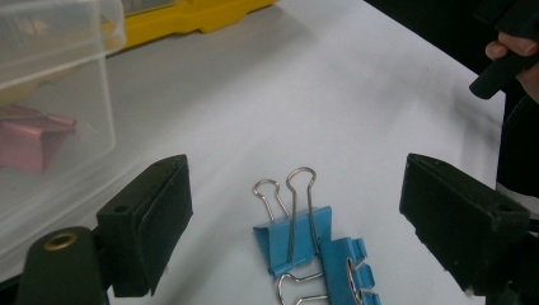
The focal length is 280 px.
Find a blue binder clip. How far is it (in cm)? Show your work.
Pixel: (289, 238)
Edges: (254, 234), (324, 207)
Size in the image = sqrt((324 - 254)**2 + (234 - 207)**2) = 75 px
Real size ~ 4.2 cm
Depth = focal length * real size / size in the image = 280 * 4.2 / 75 = 15.7 cm
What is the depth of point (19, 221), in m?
0.123
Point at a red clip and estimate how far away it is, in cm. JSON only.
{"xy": [34, 131], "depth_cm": 10.9}
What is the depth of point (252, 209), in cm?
16.4
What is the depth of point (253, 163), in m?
0.183
